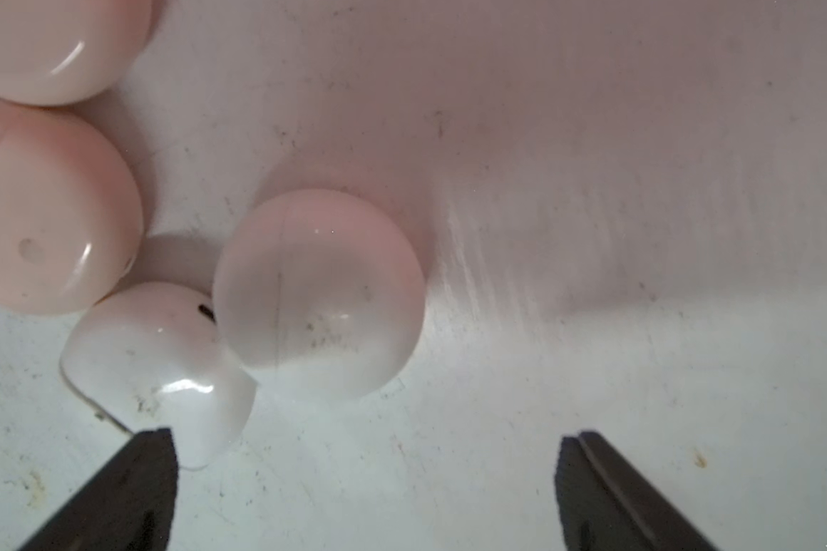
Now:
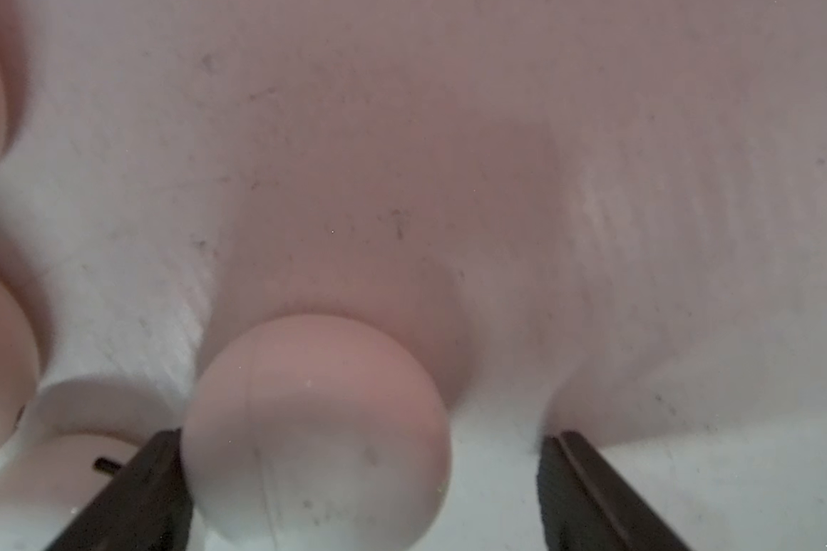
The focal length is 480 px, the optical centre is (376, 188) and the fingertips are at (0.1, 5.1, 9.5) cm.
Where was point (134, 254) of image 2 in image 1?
[228, 140]
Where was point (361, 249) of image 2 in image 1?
[409, 143]
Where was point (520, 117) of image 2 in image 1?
[539, 39]
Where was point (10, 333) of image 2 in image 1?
[128, 196]
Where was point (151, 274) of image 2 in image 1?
[239, 158]
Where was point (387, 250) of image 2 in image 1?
[429, 145]
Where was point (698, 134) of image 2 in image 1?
[674, 60]
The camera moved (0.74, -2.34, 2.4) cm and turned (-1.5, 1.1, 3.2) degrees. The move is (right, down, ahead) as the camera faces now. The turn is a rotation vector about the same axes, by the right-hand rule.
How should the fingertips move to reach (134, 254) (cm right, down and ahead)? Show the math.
Match in image 1: (228, 140)
Lens distortion: small
Without the rotation = (228, 140) rotated by (1.5, -1.1, -3.2) degrees = (215, 136)
Parallax in y = 136 - 254 = -118 px
Pixels from centre = 136 - 188 = -52 px
Depth = (focal length * move down - pixels from centre * move ahead) / parallax = (480 * (-2.34) - (-52) * 2.4) / (-118) = (-1123.2 - (-124.8)) / (-118) = -998.4 / (-118) = 8.5 cm
Right of the camera = (x - centre x) * depth / focal length = (134 - 376) * 8.5 / 480 = -4.3 cm
Down from the camera = (y - centre y) * depth / focal length = (254 - 188) * 8.5 / 480 = 1.2 cm
Offset = (right, down, depth) - fingertips = (-4.3, 1.2, 8.5) - (0.1, 5.1, 9.5) = (-4.4, -3.9, -1.0) cm
Between the fingers? no
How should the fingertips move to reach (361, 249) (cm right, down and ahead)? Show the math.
Match in image 1: (409, 143)
Lens distortion: small
Without the rotation = (409, 143) rotated by (1.5, -1.1, -3.2) degrees = (397, 129)
Parallax in y = 129 - 249 = -120 px
Pixels from centre = 129 - 188 = -59 px
Depth = (focal length * move down - pixels from centre * move ahead) / parallax = (480 * (-2.34) - (-59) * 2.4) / (-120) = (-1123.2 - (-141.6)) / (-120) = -981.6 / (-120) = 8.2 cm
Right of the camera = (x - centre x) * depth / focal length = (361 - 376) * 8.2 / 480 = -0.3 cm
Down from the camera = (y - centre y) * depth / focal length = (249 - 188) * 8.2 / 480 = 1.0 cm
Offset = (right, down, depth) - fingertips = (-0.3, 1.0, 8.2) - (0.1, 5.1, 9.5) = (-0.4, -4.1, -1.3) cm
Between the fingers? no
